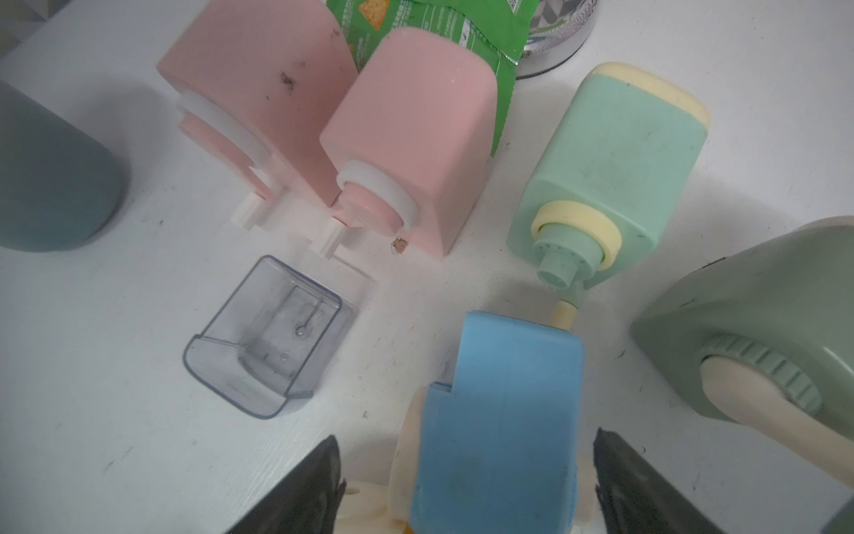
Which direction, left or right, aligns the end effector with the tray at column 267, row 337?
Left.
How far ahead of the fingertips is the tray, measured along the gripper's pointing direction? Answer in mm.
73 mm.
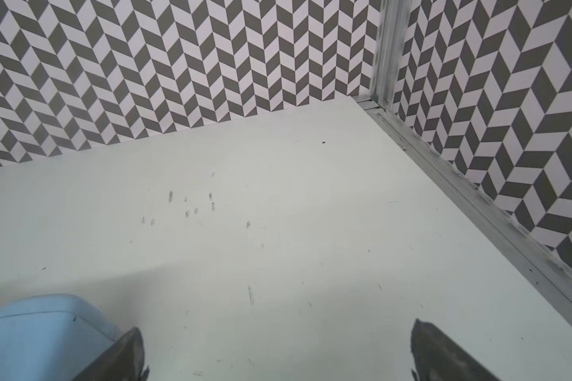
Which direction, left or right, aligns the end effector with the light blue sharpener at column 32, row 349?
Left.
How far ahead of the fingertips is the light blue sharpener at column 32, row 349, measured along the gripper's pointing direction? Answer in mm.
27 mm.
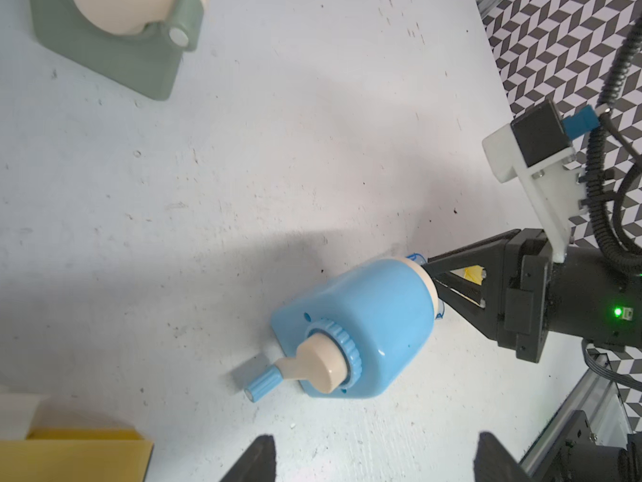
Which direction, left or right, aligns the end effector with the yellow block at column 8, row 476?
Left.
